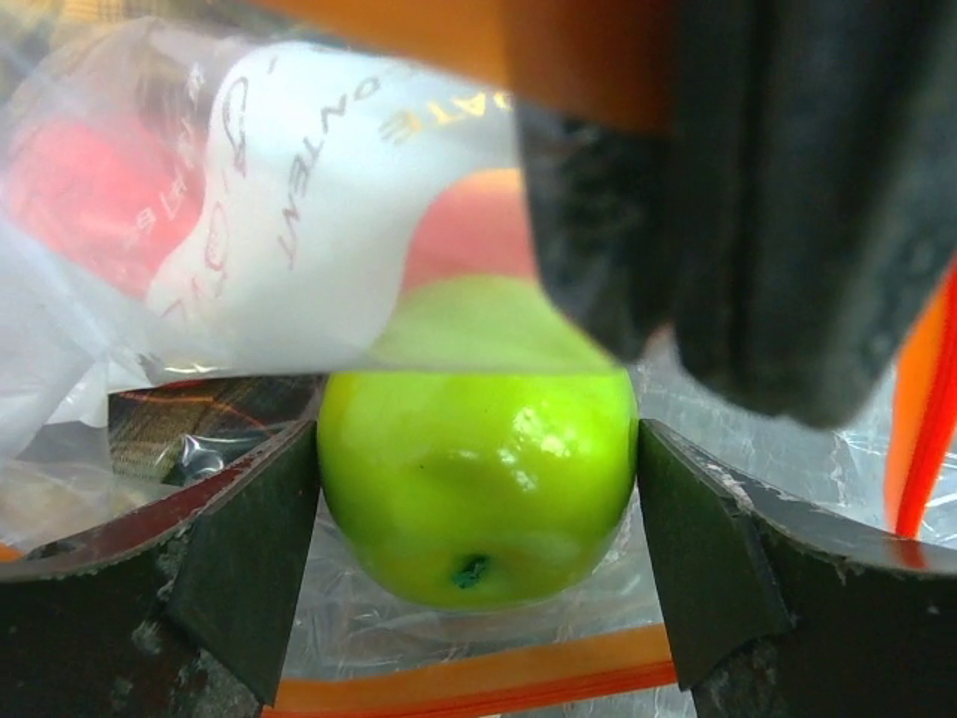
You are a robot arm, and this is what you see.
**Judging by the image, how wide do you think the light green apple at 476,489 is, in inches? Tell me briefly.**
It measures about 2.7 inches.

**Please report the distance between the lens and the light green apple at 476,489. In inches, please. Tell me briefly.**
Estimated at 4.6 inches.

